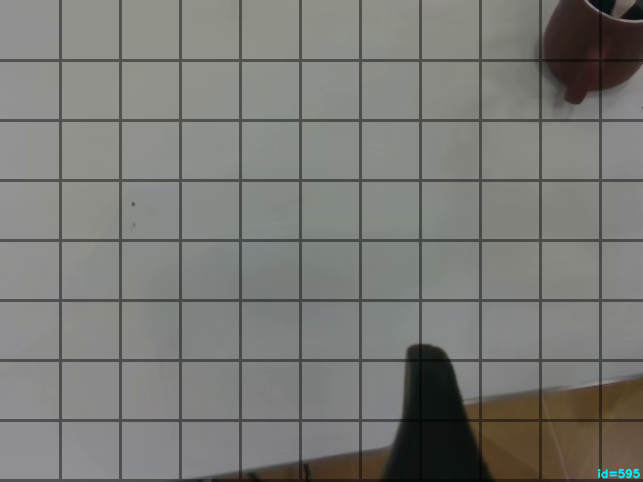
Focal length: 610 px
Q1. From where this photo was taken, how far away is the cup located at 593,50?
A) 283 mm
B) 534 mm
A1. B)

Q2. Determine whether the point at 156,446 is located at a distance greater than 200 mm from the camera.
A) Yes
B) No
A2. A)

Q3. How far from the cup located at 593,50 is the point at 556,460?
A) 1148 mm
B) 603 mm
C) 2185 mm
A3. A)

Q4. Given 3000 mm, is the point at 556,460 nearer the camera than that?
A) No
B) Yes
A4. B)

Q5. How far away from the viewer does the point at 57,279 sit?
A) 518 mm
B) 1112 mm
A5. A)

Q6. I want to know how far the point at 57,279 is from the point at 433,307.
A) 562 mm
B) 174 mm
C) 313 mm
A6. C)

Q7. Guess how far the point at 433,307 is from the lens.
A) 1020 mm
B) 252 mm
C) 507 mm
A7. C)

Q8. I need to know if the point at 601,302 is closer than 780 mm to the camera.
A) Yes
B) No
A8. A)

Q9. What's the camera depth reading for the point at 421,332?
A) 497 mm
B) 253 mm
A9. A)

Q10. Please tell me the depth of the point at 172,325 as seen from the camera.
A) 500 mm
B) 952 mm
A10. A)

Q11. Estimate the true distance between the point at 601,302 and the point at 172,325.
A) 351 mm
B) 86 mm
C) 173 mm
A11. A)

